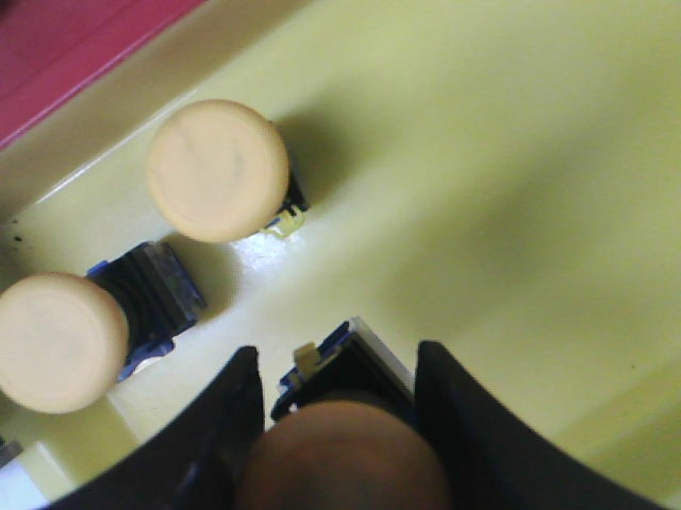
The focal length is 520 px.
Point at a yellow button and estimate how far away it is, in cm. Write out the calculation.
Position in the image: (62, 324)
Edge pixels: (64, 273), (64, 412)
Apparent size = 412 − 273 = 139 px
Actual size ≈ 3.9 cm
Distance from the camera = focal length × actual size ÷ apparent size = 520 × 3.9 ÷ 139 = 14.6 cm
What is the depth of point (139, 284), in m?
0.183
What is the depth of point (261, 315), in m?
0.220
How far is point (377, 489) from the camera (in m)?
0.084
